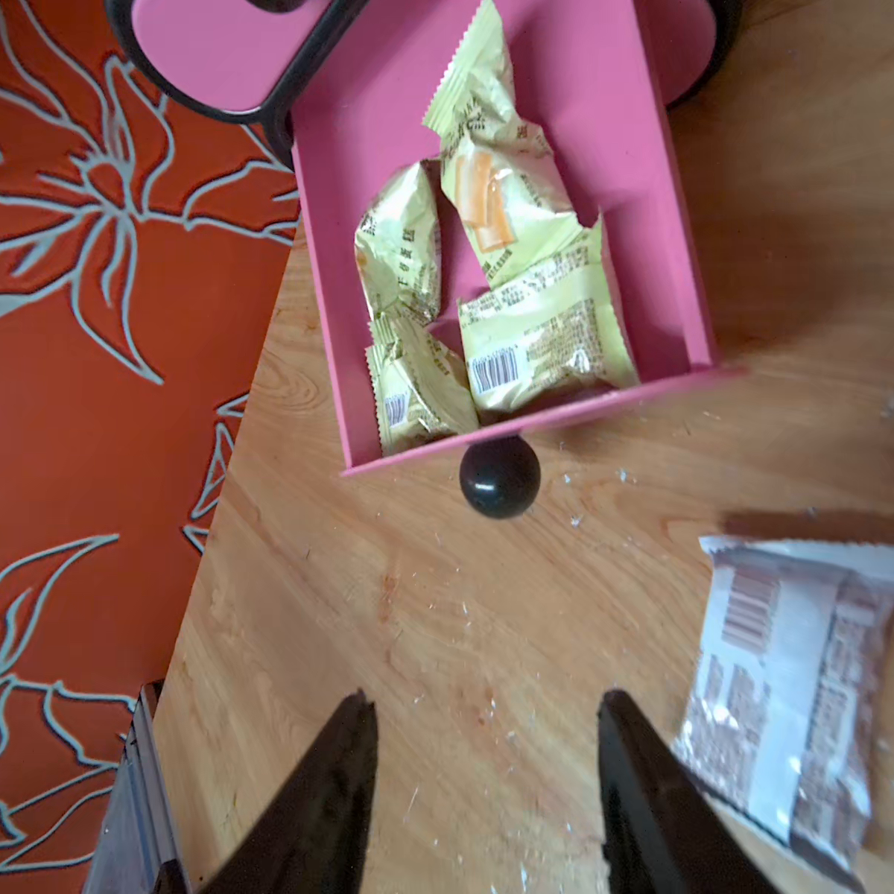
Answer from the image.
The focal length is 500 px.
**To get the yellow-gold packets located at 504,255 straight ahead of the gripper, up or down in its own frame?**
Up.

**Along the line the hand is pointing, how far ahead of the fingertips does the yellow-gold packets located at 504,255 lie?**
12.6 cm.

